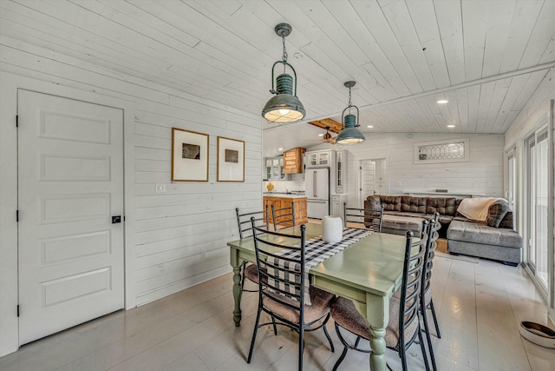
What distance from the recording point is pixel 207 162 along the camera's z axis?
10.4ft

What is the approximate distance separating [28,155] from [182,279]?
1879 mm

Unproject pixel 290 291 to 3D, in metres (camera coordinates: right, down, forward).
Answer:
(0.09, 0.69, 1.62)

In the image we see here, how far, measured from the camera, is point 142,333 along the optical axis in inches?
83.7

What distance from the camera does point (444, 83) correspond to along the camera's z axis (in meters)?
2.67

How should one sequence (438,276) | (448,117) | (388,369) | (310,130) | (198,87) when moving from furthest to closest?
(310,130) > (448,117) > (438,276) > (198,87) > (388,369)

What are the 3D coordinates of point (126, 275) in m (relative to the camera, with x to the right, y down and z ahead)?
(-1.51, 0.90, 2.49)

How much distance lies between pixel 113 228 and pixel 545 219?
474 cm

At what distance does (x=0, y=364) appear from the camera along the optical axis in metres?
1.77

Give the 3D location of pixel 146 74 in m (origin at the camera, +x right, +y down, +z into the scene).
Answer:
(-1.29, -1.10, 2.46)

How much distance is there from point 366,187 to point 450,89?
17.1 ft

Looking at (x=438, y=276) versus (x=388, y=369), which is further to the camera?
(x=438, y=276)

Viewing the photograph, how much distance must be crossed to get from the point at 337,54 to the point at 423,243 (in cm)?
163

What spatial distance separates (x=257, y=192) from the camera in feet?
12.7

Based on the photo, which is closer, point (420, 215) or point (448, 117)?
point (448, 117)

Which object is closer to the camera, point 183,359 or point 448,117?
point 183,359

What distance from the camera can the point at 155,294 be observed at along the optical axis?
2719 millimetres

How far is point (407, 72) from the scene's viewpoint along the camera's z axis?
8.02 feet

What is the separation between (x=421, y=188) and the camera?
6352mm

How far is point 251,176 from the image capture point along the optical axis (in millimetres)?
3785

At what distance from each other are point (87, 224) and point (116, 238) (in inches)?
11.1

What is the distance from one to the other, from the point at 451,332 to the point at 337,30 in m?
2.60

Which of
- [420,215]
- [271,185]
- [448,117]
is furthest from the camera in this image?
[271,185]
